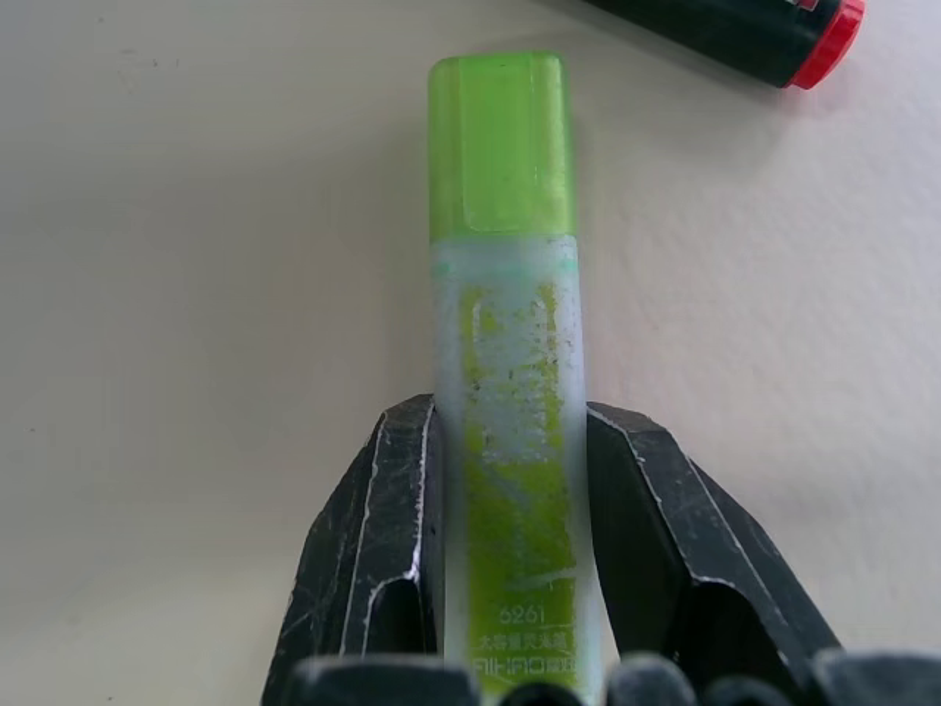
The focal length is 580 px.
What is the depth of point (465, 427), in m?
0.088
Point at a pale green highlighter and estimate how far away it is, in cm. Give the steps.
Pixel: (521, 594)
Opposite edges: (438, 382), (583, 376)
Apparent size = sqrt((583 - 438)**2 + (382 - 376)**2) = 145 px
Real size ~ 2.2 cm
Distance from the camera = focal length * real size / apparent size = 580 * 2.2 / 145 = 8.8 cm
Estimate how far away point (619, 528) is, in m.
0.074
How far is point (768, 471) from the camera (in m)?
0.103
